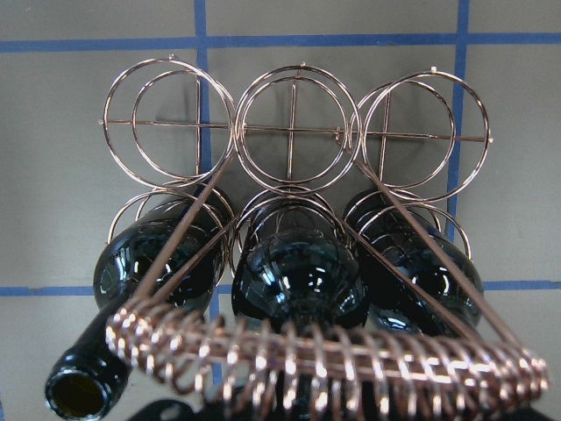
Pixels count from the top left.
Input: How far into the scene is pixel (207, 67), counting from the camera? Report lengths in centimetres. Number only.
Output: 37.2
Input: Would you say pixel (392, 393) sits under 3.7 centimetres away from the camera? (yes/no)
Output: no
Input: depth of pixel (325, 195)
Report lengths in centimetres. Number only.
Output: 39.5
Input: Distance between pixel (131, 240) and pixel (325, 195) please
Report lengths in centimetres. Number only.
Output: 20.8
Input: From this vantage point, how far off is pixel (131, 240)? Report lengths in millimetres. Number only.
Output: 235
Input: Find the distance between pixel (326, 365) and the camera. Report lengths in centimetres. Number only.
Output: 8.0
